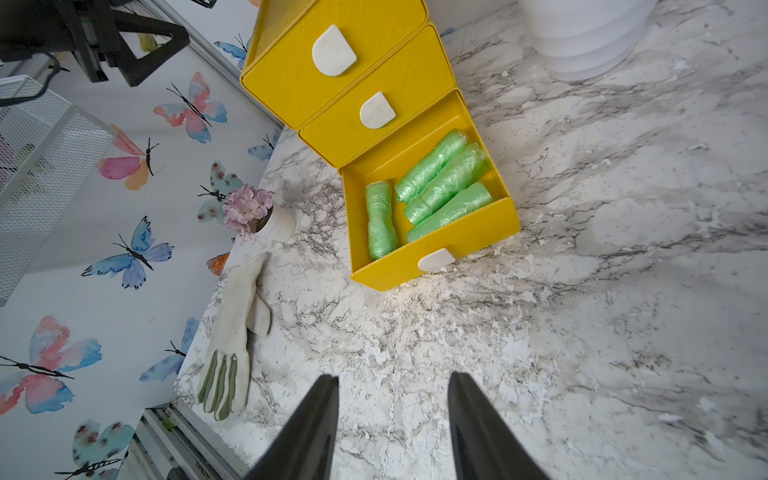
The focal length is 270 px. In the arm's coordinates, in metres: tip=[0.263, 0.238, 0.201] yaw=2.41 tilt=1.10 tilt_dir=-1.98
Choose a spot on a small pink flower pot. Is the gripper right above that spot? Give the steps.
Small pink flower pot: at (249, 208)
Spot straight below the gripper: (504, 404)
Error right in the picture ≈ -0.326 m
Error up in the picture ≈ 0.261 m
Picture right, in the arm's axes = (cos(yaw), sin(yaw)) = (cos(2.41), sin(2.41)) = (-0.744, 0.668)
Picture up, in the arm's axes = (-sin(yaw), cos(yaw)) = (-0.668, -0.744)
Move = error right · picture right + error up · picture up = -0.326 · (-0.744, 0.668) + 0.261 · (-0.668, -0.744) = (0.068, -0.412) m
Target = tip + move = (0.263, 0.238) + (0.068, -0.412) = (0.331, -0.174) m
Distance to move = √(0.068² + (-0.412)²) = 0.418 m
Lined up (within 0.02 m)? 0.418 ≥ 0.02, so no
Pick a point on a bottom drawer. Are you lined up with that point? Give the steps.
Bottom drawer: at (391, 270)
Spot straight below the gripper: (504, 404)
Error right in the picture ≈ -0.088 m
Error up in the picture ≈ 0.122 m
Picture right, in the arm's axes = (cos(yaw), sin(yaw)) = (cos(2.41), sin(2.41)) = (-0.744, 0.668)
Picture up, in the arm's axes = (-sin(yaw), cos(yaw)) = (-0.668, -0.744)
Move = error right · picture right + error up · picture up = -0.088 · (-0.744, 0.668) + 0.122 · (-0.668, -0.744) = (-0.016, -0.150) m
Target = tip + move = (0.263, 0.238) + (-0.016, -0.150) = (0.247, 0.088) m
Distance to move = √((-0.016)² + (-0.150)²) = 0.151 m
Lined up (within 0.02 m)? 0.151 ≥ 0.02, so no
